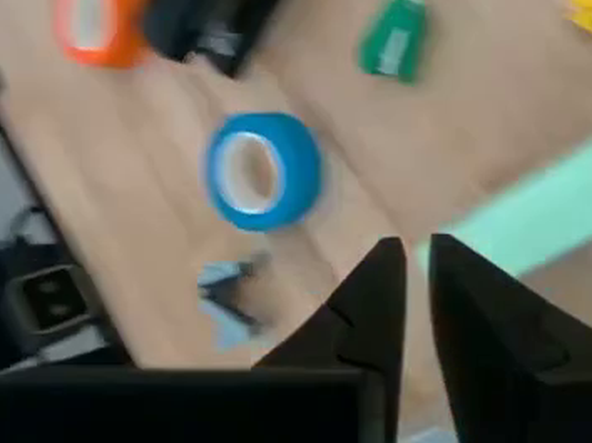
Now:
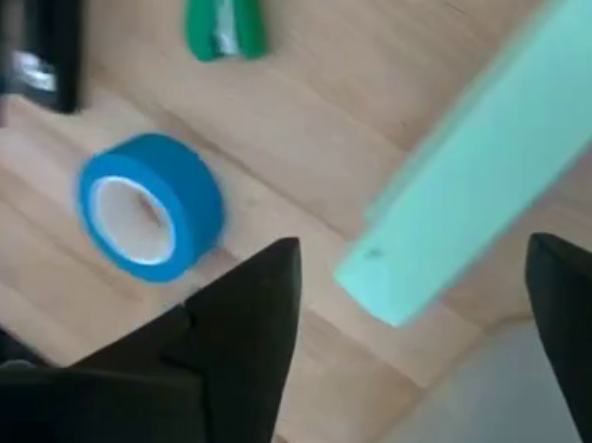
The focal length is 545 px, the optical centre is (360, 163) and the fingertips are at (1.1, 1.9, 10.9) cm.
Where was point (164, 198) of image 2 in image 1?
[288, 164]
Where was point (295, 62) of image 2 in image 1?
[429, 96]
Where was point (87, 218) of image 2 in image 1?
[211, 161]
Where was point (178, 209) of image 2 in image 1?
[293, 177]
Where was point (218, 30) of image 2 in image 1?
[383, 55]
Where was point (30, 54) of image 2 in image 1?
[225, 25]
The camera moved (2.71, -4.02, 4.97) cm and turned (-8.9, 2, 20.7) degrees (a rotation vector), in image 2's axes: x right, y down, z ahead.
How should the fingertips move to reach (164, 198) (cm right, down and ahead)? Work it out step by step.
Same point in image 1: (288, 164)
Lens distortion: small
With the camera's turn undone = (288, 164) rotated by (8.9, -2, -20.7) degrees = (258, 110)
Disparity in x = 258 - 164 = 94 px
Pixels from centre = 258 - 360 = -102 px
Depth = (focal length × move right - pixels from centre × move ahead) / disparity = (545 × 2.71 - (-102) × 4.97) / 94 = (1476.95 - (-506.94)) / 94 = 1983.89 / 94 = 21.1 cm
Right of the camera = (x - centre x) × depth / focal length = (164 - 360) × 21.1 / 545 = -7.6 cm
Down from the camera = (y - centre y) × depth / focal length = (198 - 163) × 21.1 / 545 = 1.4 cm
From the fingertips = (right, down, depth) - fingertips = (-7.6, 1.4, 21.1) - (1.1, 1.9, 10.9) = (-8.7, -0.5, 10.2) cm
Between the fingers? no
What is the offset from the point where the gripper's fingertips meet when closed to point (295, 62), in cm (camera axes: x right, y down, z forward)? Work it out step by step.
Same point in image 1: (429, 96)
Lens distortion: small
With the camera's turn undone = (429, 96) rotated by (8.9, -2, -20.7) degrees = (368, -8)
Disparity in x = 368 - 295 = 73 px
Pixels from centre = 368 - 360 = 8 px
Depth = (focal length × move right - pixels from centre × move ahead) / disparity = (545 × 2.71 - 8 × 4.97) / 73 = (1476.95 - 39.76) / 73 = 1437.19 / 73 = 19.7 cm
Right of the camera = (x - centre x) × depth / focal length = (295 - 360) × 19.7 / 545 = -2.3 cm
Down from the camera = (y - centre y) × depth / focal length = (62 - 163) × 19.7 / 545 = -3.7 cm
From the fingertips = (right, down, depth) - fingertips = (-2.3, -3.7, 19.7) - (1.1, 1.9, 10.9) = (-3.4, -5.6, 8.8) cm
Between the fingers? no
